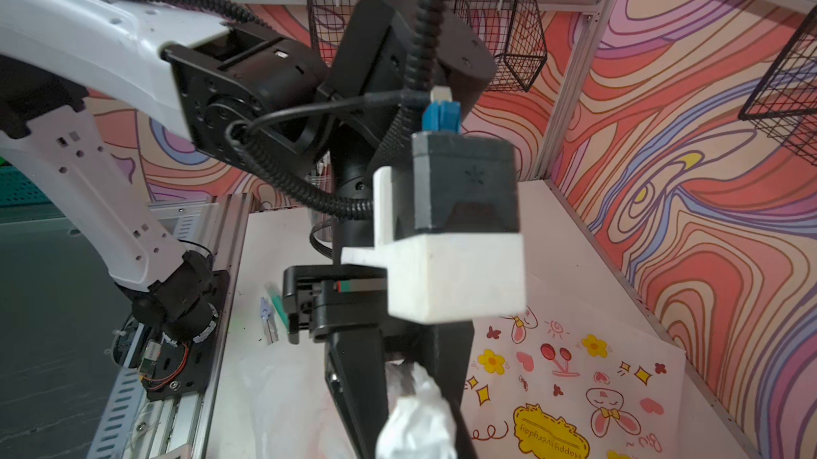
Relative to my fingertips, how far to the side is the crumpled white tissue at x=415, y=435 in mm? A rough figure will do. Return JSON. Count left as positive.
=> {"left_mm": 5}
